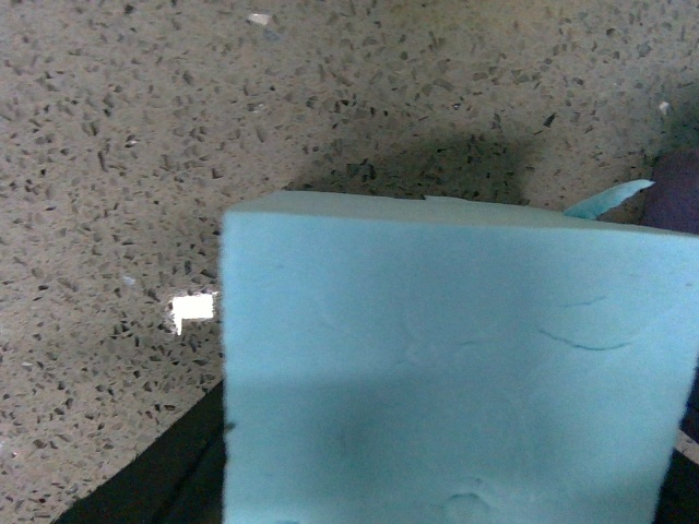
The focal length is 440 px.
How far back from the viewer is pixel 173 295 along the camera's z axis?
4.27 inches

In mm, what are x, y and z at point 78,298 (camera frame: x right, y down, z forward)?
(-68, 8, 108)

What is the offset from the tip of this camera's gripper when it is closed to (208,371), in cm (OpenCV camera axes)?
(-4.5, 0.5, 1.2)

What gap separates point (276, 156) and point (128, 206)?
0.04 m

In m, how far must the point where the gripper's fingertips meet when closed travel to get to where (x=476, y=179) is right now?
0.05

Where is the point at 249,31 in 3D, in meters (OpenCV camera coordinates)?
(-0.022, -0.053, 0.097)

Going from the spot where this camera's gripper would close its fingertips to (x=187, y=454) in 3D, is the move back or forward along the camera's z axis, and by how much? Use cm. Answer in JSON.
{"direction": "back", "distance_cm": 3.3}

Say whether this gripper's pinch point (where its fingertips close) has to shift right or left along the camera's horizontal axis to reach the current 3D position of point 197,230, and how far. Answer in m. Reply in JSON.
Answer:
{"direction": "left", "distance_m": 0.045}

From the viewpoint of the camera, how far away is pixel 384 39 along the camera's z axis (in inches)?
3.85

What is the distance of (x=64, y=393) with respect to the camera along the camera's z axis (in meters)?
0.11

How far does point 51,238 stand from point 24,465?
6.5cm

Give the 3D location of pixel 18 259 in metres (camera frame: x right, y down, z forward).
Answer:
(-0.082, -0.002, 0.107)

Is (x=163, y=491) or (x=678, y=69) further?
(x=678, y=69)

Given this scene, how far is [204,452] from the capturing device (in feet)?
0.23

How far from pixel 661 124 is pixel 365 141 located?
7.1 cm

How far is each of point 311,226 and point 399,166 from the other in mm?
61

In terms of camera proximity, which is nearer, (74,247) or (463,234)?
(463,234)

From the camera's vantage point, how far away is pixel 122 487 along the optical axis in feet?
0.20

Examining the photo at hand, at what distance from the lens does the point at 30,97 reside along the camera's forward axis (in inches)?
3.91

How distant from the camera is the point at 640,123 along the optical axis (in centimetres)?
10.3

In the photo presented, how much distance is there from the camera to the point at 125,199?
0.340 ft

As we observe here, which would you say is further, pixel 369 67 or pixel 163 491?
pixel 369 67

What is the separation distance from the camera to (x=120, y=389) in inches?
4.47

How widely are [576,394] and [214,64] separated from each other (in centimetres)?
9.6
